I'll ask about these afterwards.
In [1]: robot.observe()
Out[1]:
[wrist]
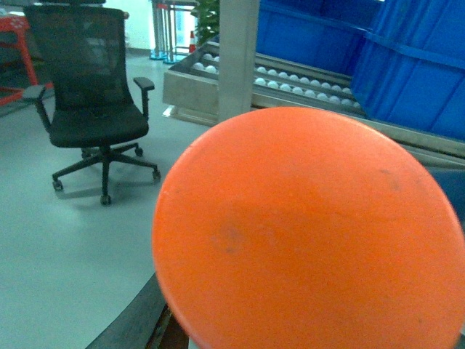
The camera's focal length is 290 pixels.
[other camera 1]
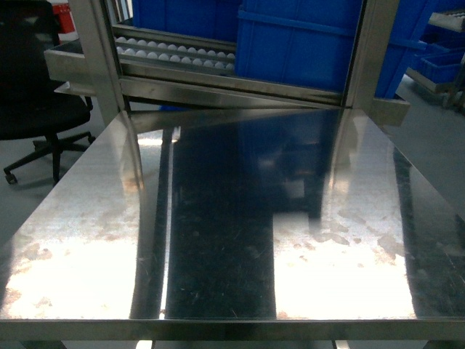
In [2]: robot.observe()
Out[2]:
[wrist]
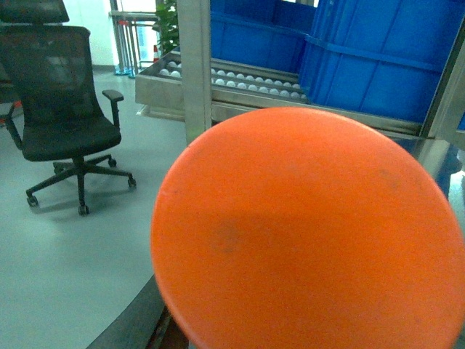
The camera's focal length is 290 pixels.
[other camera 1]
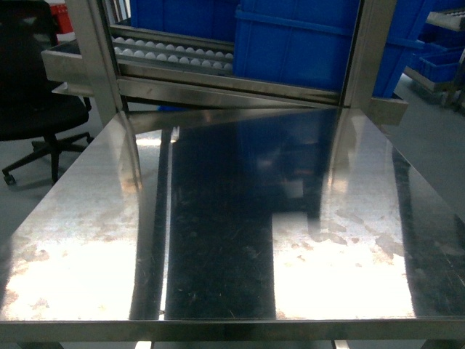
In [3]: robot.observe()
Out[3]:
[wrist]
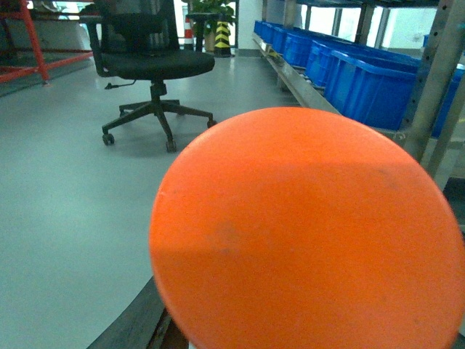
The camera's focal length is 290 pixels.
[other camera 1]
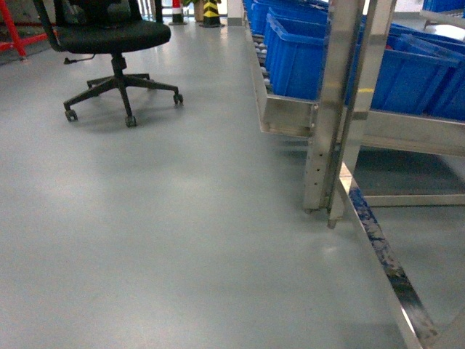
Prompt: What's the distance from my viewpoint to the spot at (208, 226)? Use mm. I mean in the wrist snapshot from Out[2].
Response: 66 mm.

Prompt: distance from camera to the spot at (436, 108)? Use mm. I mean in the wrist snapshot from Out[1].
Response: 644 mm.

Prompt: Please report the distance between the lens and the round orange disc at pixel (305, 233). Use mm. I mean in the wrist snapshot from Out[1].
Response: 64 mm.

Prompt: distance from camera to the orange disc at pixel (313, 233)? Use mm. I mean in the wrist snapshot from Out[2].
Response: 64 mm.

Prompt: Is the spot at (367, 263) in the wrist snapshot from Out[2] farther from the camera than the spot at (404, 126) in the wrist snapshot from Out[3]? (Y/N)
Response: N.

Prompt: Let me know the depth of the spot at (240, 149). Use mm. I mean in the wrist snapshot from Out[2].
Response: 72 mm.

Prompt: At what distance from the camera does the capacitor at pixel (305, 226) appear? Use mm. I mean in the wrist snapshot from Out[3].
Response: 67 mm.

